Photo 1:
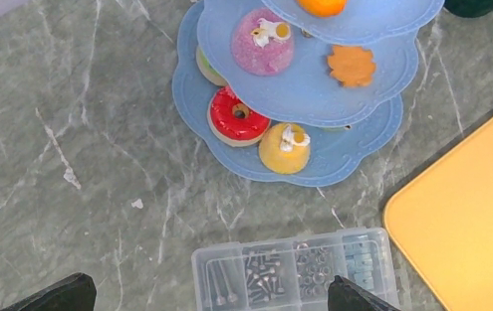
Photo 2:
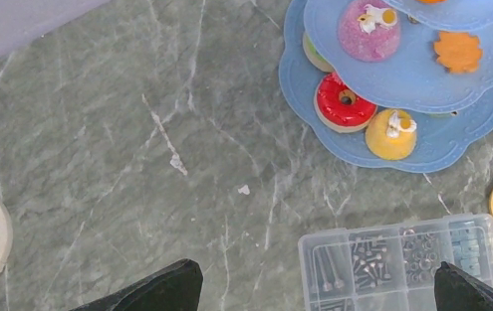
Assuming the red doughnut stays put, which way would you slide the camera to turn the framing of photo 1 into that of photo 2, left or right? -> left
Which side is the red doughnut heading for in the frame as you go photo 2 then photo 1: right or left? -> left
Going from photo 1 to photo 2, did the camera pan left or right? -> left
